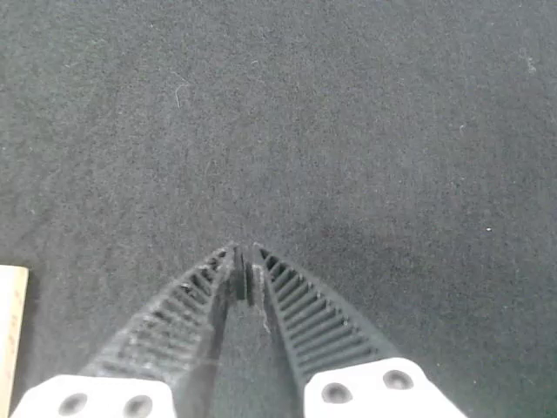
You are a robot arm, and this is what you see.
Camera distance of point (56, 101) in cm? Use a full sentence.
The distance from the camera to point (56, 101) is 17.3 centimetres.
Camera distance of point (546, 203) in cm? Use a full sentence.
The distance from the camera to point (546, 203) is 17.1 centimetres.
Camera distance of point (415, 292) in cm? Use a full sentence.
The distance from the camera to point (415, 292) is 16.1 centimetres.
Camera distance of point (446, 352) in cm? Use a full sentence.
The distance from the camera to point (446, 352) is 15.7 centimetres.
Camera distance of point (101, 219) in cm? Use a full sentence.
The distance from the camera to point (101, 219) is 16.4 centimetres.
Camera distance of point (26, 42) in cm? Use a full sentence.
The distance from the camera to point (26, 42) is 17.9 centimetres.
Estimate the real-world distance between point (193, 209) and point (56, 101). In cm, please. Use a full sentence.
Measured point to point, point (193, 209) and point (56, 101) are 7.8 centimetres apart.
